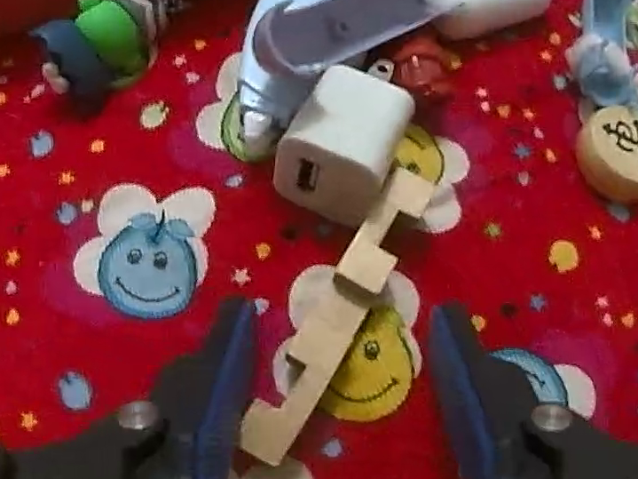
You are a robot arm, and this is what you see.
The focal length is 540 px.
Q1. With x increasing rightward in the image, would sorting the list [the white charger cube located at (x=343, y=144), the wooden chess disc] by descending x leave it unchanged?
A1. No

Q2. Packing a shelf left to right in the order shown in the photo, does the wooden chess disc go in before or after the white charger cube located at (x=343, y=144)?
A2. After

